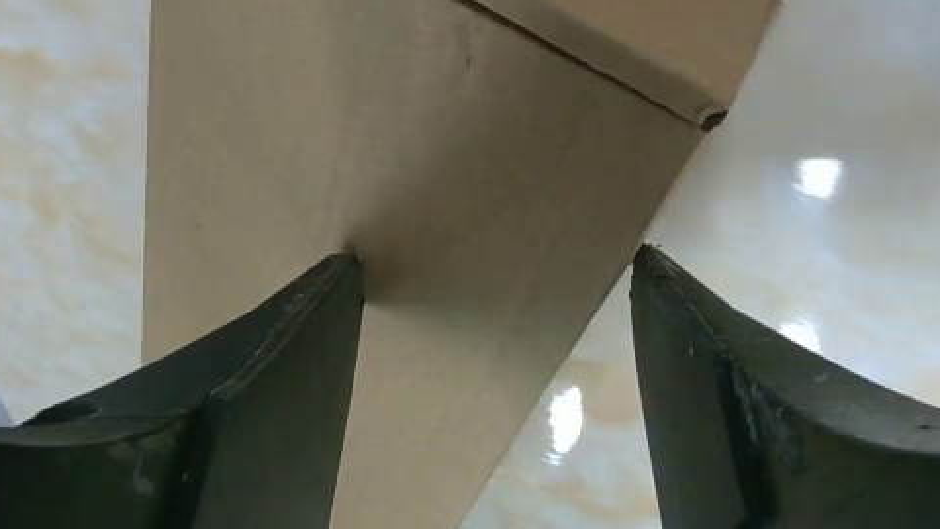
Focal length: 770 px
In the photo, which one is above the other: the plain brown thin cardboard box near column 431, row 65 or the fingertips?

the plain brown thin cardboard box near column 431, row 65

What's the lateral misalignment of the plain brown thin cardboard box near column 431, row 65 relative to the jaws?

1.0 cm to the left

